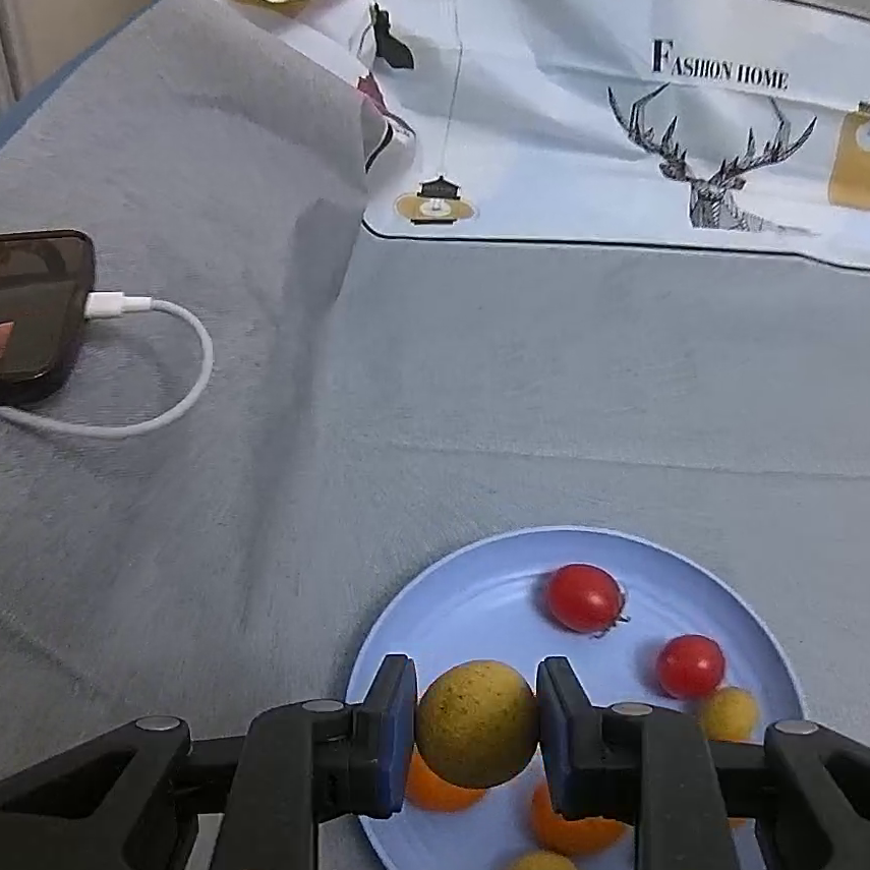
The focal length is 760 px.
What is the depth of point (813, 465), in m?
0.43
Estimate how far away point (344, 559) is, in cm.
35.3
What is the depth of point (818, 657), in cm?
35.6
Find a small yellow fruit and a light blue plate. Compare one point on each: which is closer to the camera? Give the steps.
Small yellow fruit: pixel (476, 712), depth ≈ 12.7 cm
Light blue plate: pixel (476, 602), depth ≈ 34.4 cm
Depths: 12.7 < 34.4
Closer: small yellow fruit
